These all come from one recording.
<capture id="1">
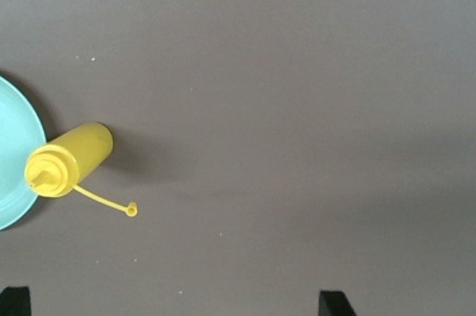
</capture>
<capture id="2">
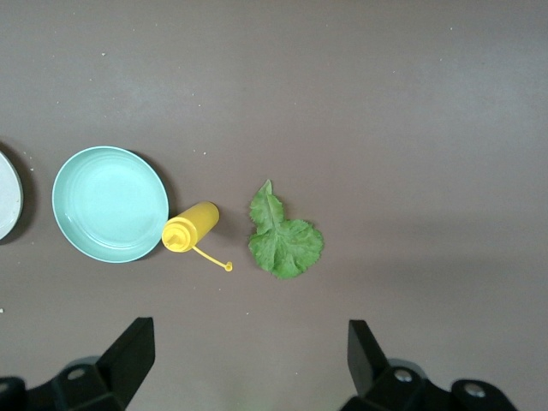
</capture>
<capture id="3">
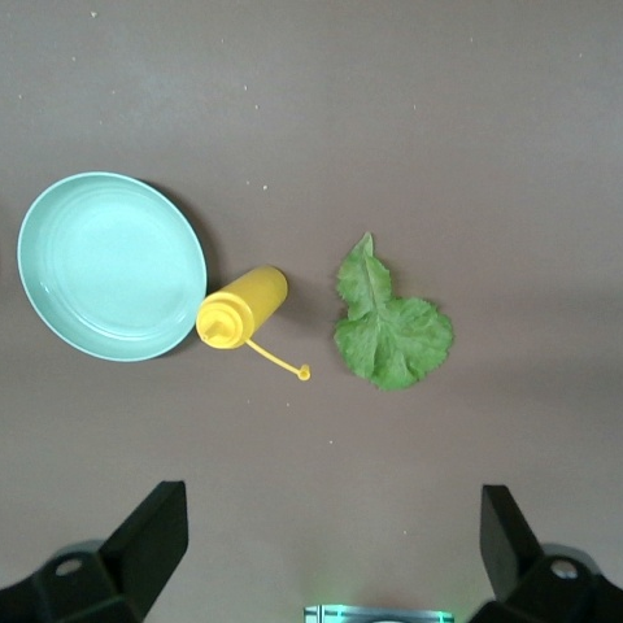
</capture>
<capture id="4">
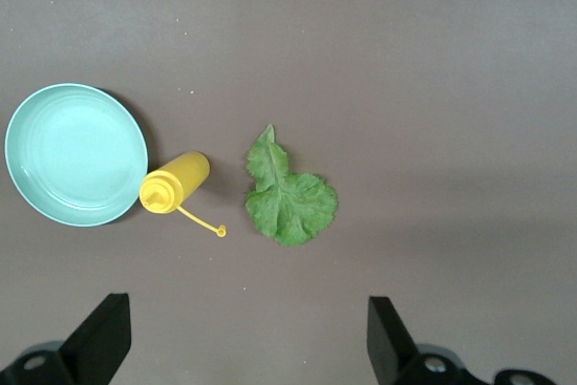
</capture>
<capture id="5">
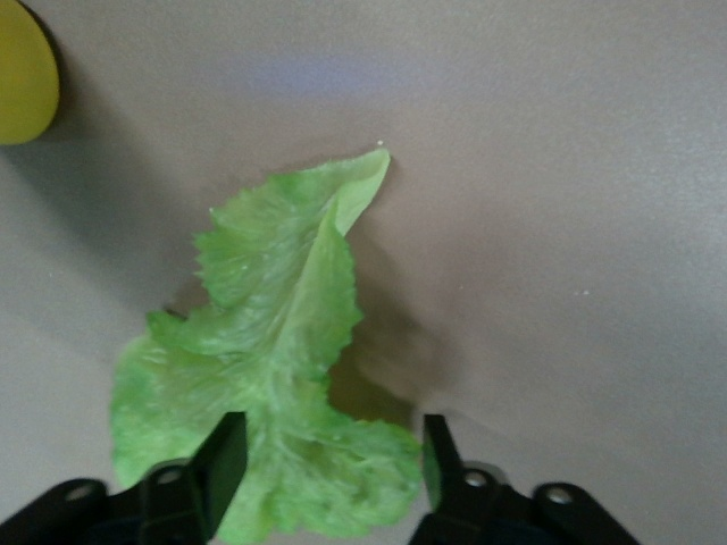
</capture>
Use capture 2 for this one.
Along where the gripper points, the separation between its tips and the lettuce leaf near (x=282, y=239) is 0.393 metres.
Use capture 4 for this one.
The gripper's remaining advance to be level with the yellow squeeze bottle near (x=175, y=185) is 0.266 metres.
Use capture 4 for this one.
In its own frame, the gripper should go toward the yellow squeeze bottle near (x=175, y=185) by 0.096 metres left and 0.000 metres up.
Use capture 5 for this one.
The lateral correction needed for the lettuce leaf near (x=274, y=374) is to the left.
